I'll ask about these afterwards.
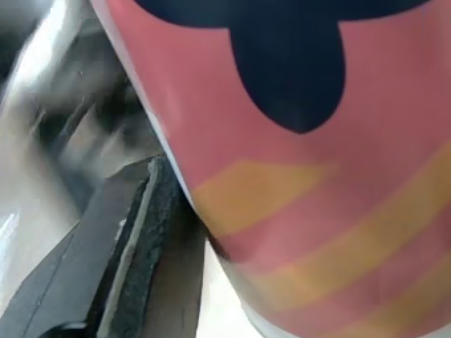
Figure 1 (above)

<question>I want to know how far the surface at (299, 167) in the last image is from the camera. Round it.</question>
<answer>6 cm</answer>
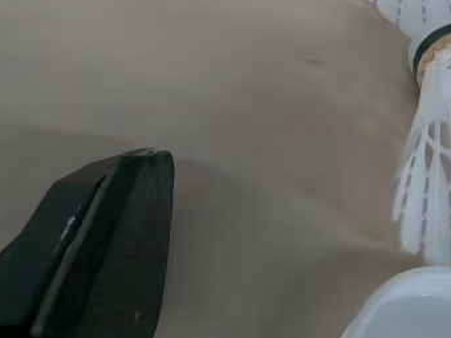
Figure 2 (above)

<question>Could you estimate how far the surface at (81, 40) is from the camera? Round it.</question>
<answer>12 cm</answer>
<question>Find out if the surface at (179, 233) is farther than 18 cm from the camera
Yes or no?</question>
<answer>no</answer>
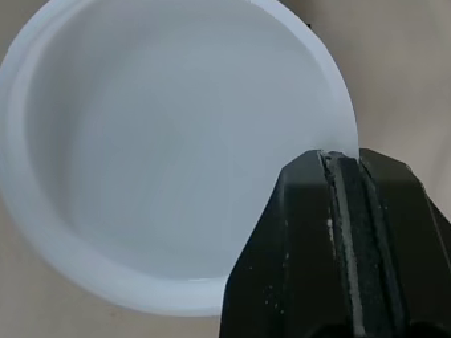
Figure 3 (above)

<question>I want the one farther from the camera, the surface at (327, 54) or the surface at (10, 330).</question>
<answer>the surface at (10, 330)</answer>
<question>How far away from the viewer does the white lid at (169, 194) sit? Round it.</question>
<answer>11 cm</answer>
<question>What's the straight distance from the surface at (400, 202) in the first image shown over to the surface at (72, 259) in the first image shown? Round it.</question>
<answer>4 cm</answer>
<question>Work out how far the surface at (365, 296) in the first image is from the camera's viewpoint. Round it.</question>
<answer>7 cm</answer>
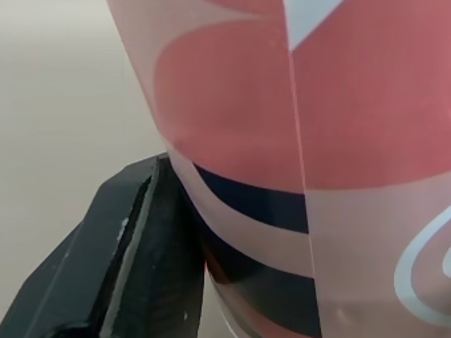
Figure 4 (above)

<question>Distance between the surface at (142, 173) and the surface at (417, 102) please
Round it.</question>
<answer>4 cm</answer>
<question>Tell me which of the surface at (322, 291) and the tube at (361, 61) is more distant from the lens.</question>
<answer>the surface at (322, 291)</answer>
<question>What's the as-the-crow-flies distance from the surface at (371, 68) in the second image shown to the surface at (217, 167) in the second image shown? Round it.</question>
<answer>7 cm</answer>
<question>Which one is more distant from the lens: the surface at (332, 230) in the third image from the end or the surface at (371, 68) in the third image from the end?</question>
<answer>the surface at (371, 68) in the third image from the end</answer>
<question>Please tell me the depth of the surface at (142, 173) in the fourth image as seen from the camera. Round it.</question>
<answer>8 cm</answer>
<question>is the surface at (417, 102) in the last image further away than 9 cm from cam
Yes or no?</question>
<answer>no</answer>
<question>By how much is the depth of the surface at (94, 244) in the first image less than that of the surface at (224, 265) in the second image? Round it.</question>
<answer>3 cm</answer>
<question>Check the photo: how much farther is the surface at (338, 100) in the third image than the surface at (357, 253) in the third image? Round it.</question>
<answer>3 cm</answer>
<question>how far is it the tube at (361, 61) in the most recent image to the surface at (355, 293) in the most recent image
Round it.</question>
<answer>3 cm</answer>
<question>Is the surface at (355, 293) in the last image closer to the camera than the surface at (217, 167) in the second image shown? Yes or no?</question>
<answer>yes</answer>
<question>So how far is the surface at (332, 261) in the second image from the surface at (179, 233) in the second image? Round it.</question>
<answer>3 cm</answer>
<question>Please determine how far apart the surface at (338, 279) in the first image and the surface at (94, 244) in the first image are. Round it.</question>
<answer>3 cm</answer>
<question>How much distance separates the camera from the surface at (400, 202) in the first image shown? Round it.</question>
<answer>6 cm</answer>
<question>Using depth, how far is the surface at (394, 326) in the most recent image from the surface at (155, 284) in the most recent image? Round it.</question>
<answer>3 cm</answer>
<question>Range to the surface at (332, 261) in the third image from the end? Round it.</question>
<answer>11 cm</answer>
